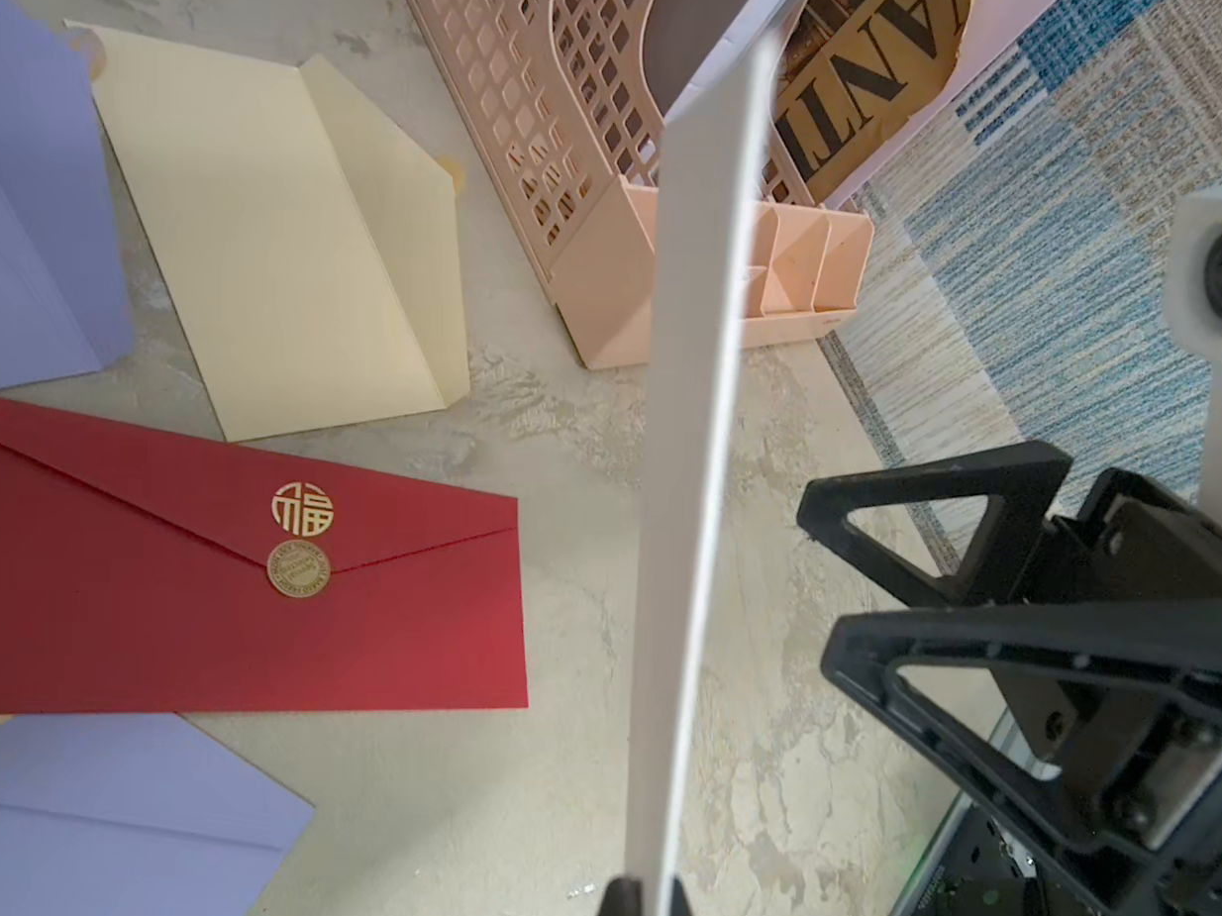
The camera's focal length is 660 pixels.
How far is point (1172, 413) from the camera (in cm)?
54.6
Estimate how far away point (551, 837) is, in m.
0.32
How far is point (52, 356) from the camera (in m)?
0.26
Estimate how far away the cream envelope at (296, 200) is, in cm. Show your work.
True size ≈ 21.6 cm
Edge pixels: (240, 55), (380, 417)
Apparent size = √((380 - 240)² + (417 - 55)²) = 388 px
Distance = focal length · true size / apparent size = 660 · 21.6 / 388 = 36.7 cm
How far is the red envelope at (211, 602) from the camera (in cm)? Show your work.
True size ≈ 10.8 cm
Edge pixels: (210, 440), (212, 710)
Apparent size = √((212 - 210)² + (710 - 440)²) = 270 px
Distance = focal length · true size / apparent size = 660 · 10.8 / 270 = 26.4 cm
